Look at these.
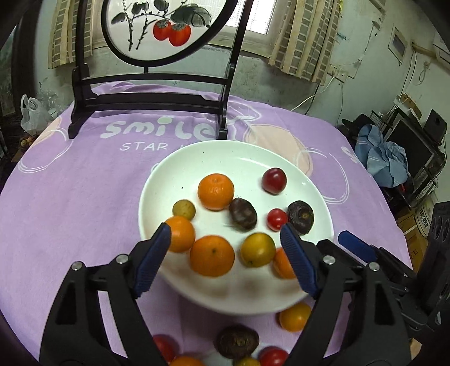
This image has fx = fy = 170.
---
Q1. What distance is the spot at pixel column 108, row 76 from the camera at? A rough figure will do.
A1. About 25 cm.

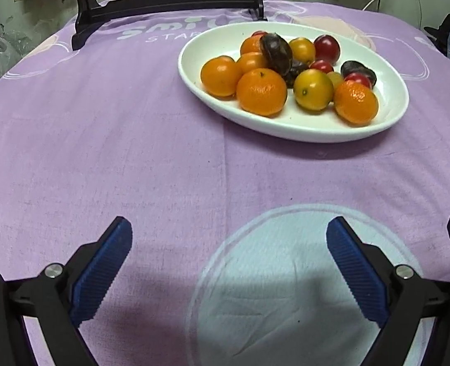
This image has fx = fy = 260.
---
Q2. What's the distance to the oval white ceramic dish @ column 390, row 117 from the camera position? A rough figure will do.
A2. Close to 19 cm.

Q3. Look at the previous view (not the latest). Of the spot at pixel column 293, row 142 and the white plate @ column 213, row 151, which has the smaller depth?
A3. The white plate @ column 213, row 151 is closest.

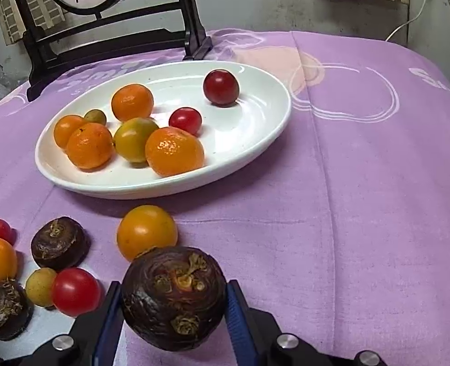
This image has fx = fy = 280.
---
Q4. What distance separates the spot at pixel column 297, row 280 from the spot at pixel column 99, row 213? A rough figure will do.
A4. Looks like 15 cm.

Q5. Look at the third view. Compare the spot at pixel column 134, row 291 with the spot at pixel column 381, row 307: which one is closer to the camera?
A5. The closer one is the spot at pixel column 134, row 291.

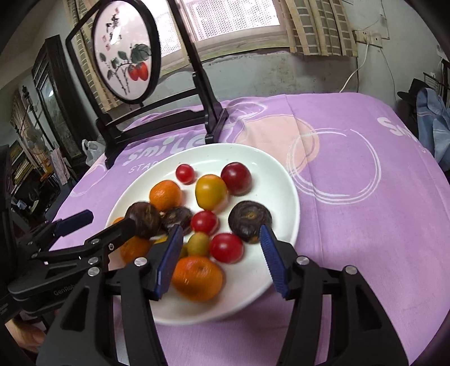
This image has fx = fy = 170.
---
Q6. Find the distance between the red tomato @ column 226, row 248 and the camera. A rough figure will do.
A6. About 14 cm.

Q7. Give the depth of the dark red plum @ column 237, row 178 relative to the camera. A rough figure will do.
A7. I'd estimate 20 cm.

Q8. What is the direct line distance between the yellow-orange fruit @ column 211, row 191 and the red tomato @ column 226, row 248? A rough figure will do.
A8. I get 7 cm.

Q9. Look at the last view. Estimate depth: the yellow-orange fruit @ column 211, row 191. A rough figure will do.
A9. Roughly 19 cm from the viewpoint.

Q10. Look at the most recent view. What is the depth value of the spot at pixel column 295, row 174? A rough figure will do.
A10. 21 cm from the camera.

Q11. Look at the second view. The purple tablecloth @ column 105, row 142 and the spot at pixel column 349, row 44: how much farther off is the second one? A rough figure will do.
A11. The spot at pixel column 349, row 44 is farther by 8 cm.

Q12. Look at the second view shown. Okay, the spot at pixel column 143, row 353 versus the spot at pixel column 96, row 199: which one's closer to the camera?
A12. Going with the spot at pixel column 143, row 353.

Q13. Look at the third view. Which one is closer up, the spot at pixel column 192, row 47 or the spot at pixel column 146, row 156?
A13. It looks like the spot at pixel column 146, row 156 is nearer.

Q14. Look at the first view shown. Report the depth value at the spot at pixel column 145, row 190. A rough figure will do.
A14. Its depth is about 19 cm.

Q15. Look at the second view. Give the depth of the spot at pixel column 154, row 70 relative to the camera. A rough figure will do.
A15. Roughly 27 cm.

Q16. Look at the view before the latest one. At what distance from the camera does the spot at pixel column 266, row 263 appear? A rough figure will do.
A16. Somewhere near 16 cm.

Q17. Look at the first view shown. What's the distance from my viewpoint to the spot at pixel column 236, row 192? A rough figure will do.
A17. Looks like 25 cm.

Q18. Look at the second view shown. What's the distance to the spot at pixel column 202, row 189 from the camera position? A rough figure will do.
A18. Looks like 18 cm.

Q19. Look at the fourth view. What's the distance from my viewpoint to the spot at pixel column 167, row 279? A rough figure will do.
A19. Roughly 8 cm from the viewpoint.

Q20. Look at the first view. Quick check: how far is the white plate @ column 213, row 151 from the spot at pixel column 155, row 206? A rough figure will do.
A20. About 13 cm apart.

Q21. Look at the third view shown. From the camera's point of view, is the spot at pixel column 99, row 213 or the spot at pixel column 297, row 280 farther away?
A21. It would be the spot at pixel column 99, row 213.

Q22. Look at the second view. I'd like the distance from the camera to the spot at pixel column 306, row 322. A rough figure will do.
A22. About 12 cm from the camera.

